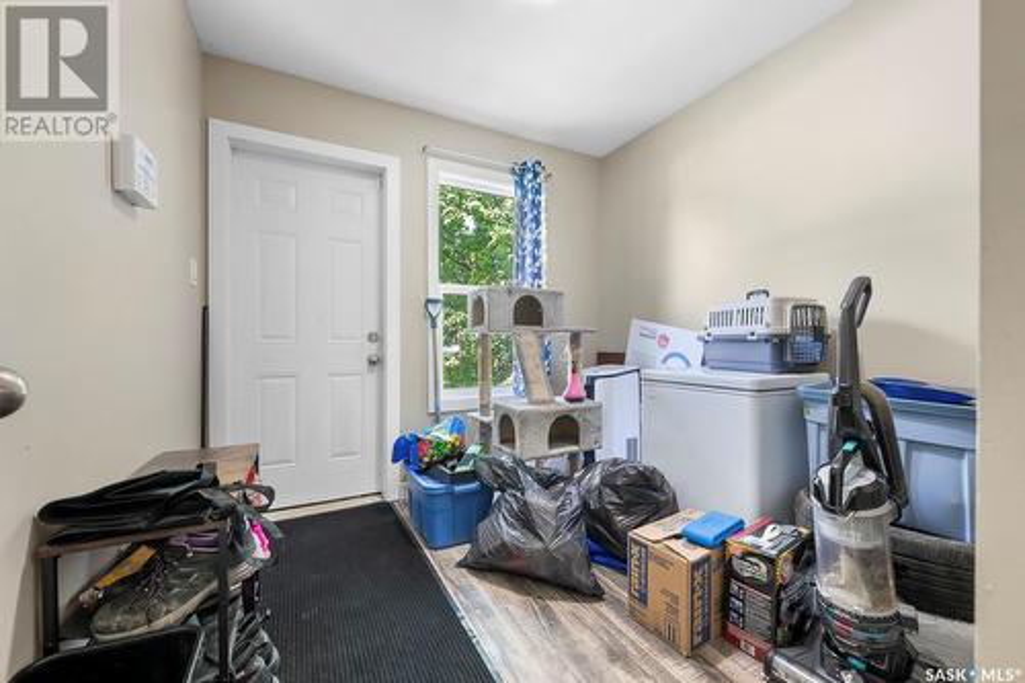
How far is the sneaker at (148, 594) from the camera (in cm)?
96.7
